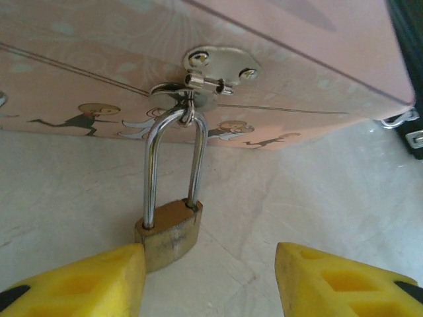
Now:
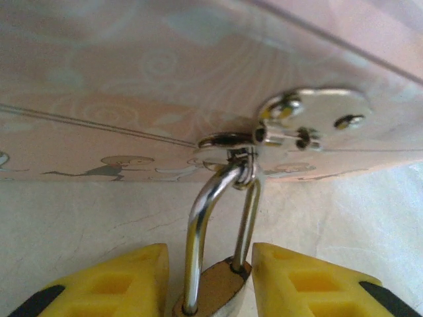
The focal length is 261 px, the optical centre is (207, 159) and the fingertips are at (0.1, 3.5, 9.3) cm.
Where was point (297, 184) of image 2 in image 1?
[248, 150]
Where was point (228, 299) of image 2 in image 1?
[180, 221]
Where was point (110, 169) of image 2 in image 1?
[85, 119]
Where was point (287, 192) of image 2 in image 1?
[239, 156]
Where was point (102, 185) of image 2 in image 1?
[78, 140]
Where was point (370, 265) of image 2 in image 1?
[310, 221]
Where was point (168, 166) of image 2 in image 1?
[132, 118]
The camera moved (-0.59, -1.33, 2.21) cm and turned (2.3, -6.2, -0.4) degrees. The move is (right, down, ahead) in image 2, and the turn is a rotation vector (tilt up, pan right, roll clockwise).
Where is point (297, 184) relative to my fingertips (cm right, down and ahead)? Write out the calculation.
In image 1: (248, 150)
Lens distortion: small
Corrected for the turn = (248, 150) rotated by (-2.3, 6.2, 0.4) degrees = (278, 161)
Disparity in y = 161 - 184 = -23 px
Pixels from centre = 161 - 159 = 2 px
Depth = (focal length * move down - pixels from centre * move ahead) / disparity = (261 * (-1.33) - 2 * 2.21) / (-23) = (-347.13 - 4.42) / (-23) = -351.55 / (-23) = 15.3 cm
Right of the camera = (x - centre x) * depth / focal length = (297 - 207) * 15.3 / 261 = 5.3 cm
Down from the camera = (y - centre y) * depth / focal length = (184 - 159) * 15.3 / 261 = 1.5 cm
Offset = (right, down, depth) - fingertips = (5.3, 1.5, 15.3) - (0.1, 3.5, 9.3) = (5.2, -2.0, 6.0) cm
Is that point where the fingertips would close? no
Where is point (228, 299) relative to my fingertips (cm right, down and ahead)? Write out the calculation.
In image 1: (180, 221)
Lens distortion: small
Corrected for the turn = (180, 221) rotated by (-2.3, 6.2, 0.4) degrees = (208, 232)
Disparity in y = 232 - 299 = -67 px
Pixels from centre = 232 - 159 = 73 px
Depth = (focal length * move down - pixels from centre * move ahead) / disparity = (261 * (-1.33) - 73 * 2.21) / (-67) = (-347.13 - 161.33) / (-67) = -508.46 / (-67) = 7.6 cm
Right of the camera = (x - centre x) * depth / focal length = (228 - 207) * 7.6 / 261 = 0.6 cm
Down from the camera = (y - centre y) * depth / focal length = (299 - 159) * 7.6 / 261 = 4.1 cm
Offset = (right, down, depth) - fingertips = (0.6, 4.1, 7.6) - (0.1, 3.5, 9.3) = (0.5, 0.6, -1.7) cm
Is that point where the fingertips would close? yes
